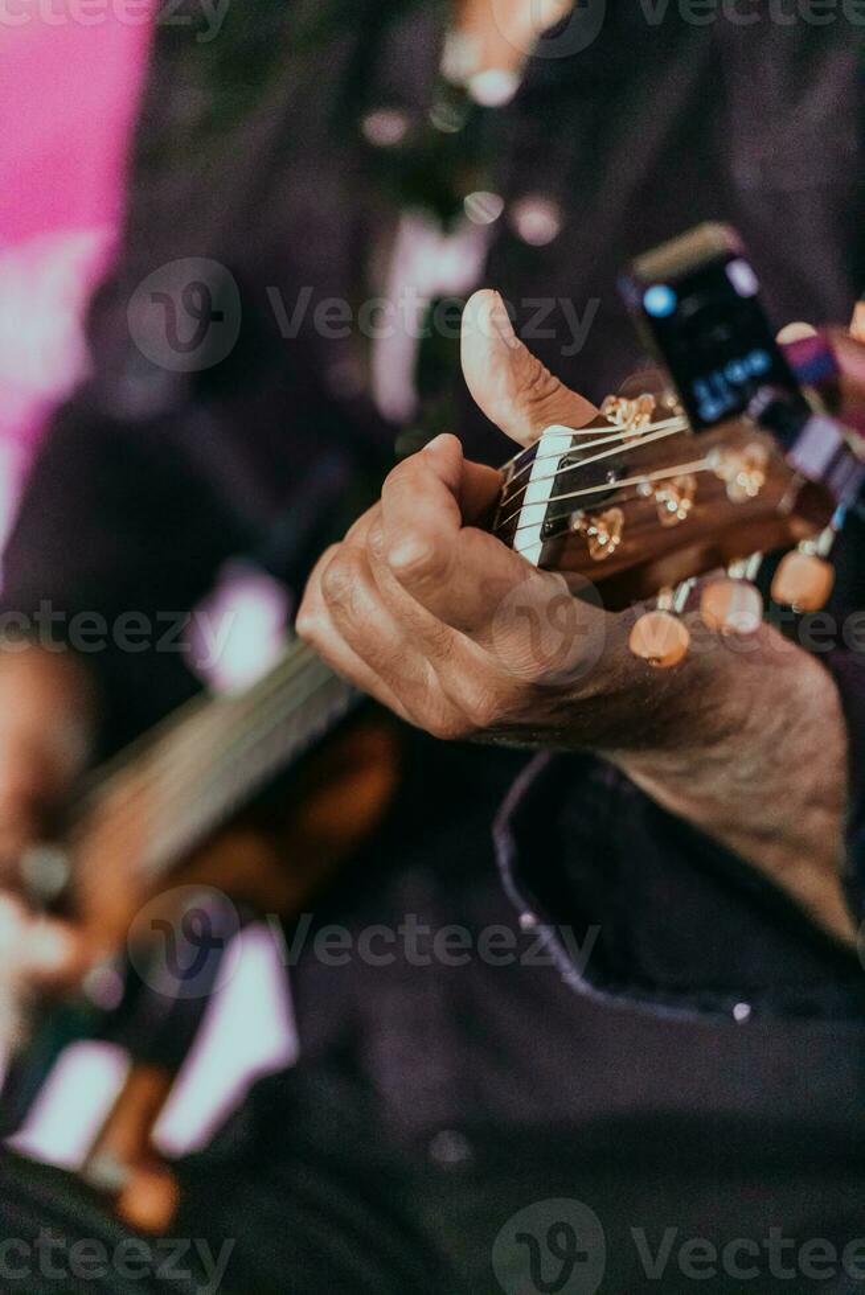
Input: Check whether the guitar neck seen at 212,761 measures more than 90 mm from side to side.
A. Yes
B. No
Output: B
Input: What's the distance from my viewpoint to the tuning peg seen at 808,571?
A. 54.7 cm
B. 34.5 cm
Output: A
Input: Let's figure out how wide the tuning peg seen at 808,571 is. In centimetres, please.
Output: 1.8 cm
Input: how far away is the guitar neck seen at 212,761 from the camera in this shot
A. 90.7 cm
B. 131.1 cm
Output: A
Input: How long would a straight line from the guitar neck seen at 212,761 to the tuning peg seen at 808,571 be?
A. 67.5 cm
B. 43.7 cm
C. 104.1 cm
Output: B
